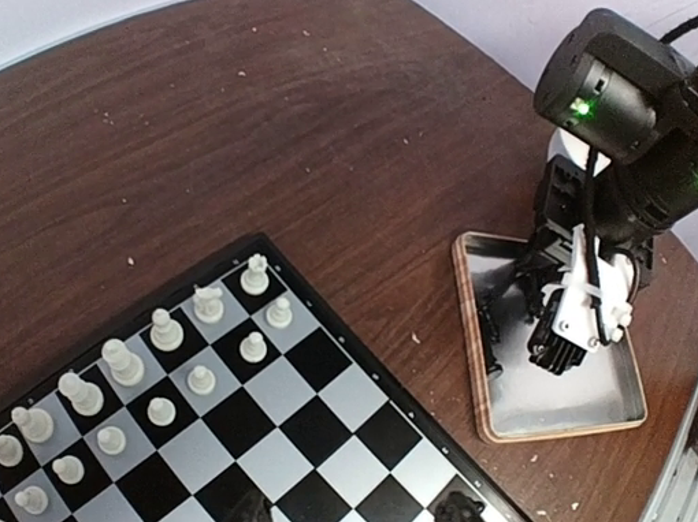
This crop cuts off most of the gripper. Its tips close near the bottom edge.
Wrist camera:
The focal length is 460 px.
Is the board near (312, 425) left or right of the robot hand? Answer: Should be left.
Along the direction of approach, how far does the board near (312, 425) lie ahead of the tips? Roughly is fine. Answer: Still 5 in.
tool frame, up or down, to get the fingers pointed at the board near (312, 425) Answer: Move down.
